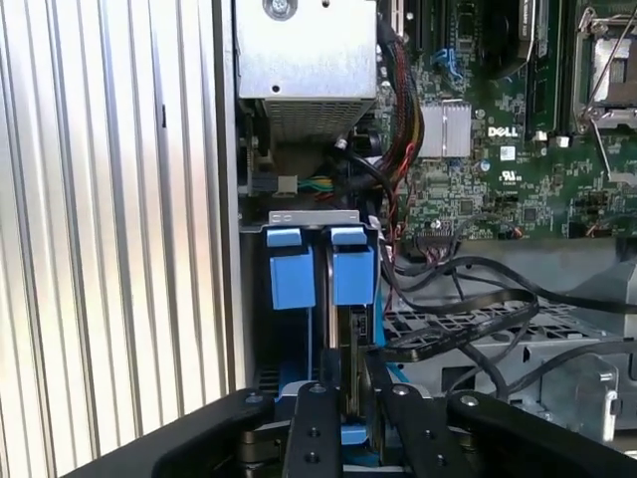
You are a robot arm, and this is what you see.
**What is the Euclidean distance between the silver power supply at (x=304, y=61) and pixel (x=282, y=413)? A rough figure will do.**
roughly 0.14 metres

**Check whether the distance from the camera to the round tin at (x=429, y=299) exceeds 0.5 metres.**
not visible

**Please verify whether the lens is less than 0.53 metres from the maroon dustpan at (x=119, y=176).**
maroon dustpan not visible

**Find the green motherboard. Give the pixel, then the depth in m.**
(x=497, y=149), 0.34 metres

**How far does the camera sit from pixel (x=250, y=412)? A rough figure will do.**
roughly 0.10 metres

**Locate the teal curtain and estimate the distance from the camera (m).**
not in the image

